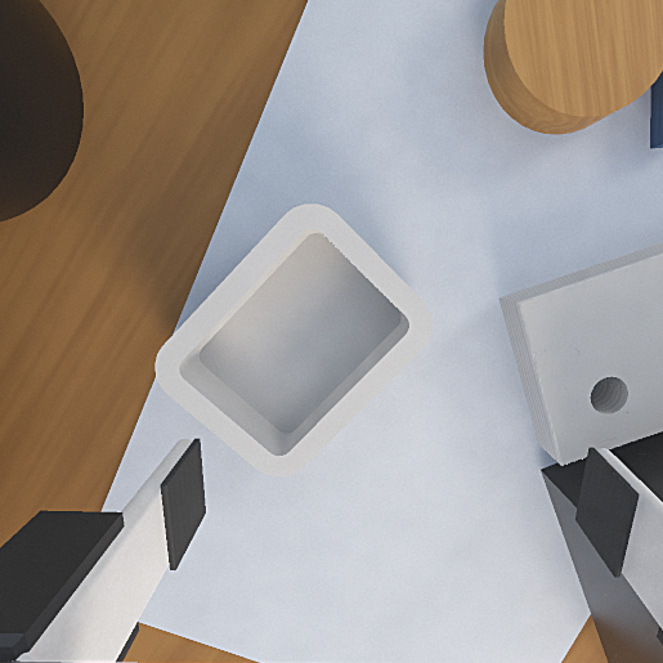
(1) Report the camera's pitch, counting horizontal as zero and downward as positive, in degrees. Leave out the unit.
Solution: 81
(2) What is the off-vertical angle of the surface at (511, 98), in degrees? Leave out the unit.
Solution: 0
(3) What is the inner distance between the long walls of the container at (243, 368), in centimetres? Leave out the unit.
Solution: 4.6
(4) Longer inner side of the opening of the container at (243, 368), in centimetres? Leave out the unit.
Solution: 6.5
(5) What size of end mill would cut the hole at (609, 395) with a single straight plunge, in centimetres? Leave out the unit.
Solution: 1.4
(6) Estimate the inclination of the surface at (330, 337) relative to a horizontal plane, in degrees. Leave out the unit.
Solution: 0
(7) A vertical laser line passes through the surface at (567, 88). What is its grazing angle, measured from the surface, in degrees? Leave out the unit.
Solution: 90
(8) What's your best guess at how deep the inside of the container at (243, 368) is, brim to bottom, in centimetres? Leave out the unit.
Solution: 2.1
